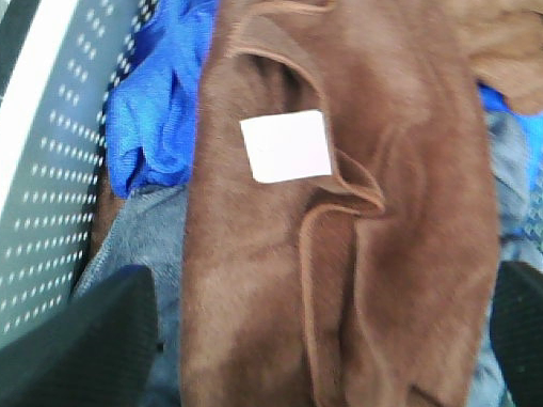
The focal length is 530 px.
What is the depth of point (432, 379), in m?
0.248
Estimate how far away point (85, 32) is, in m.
0.201
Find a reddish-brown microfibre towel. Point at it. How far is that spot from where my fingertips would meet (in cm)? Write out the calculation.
Where the fingertips would meet: pixel (323, 301), depth ≈ 12.1 cm
Reddish-brown microfibre towel: pixel (338, 290), depth ≈ 25.1 cm
Ahead = object depth - fingertip depth = 25.1 - 12.1 = 13.0 cm
Right of the fingertips ≈ 0.7 cm
Down from the fingertips ≈ 2.9 cm
Straight-line distance = √(ahead² + right² + down²) = √(13.0² + 0.7² + 2.9²) = 13.3 cm
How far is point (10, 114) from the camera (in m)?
0.170
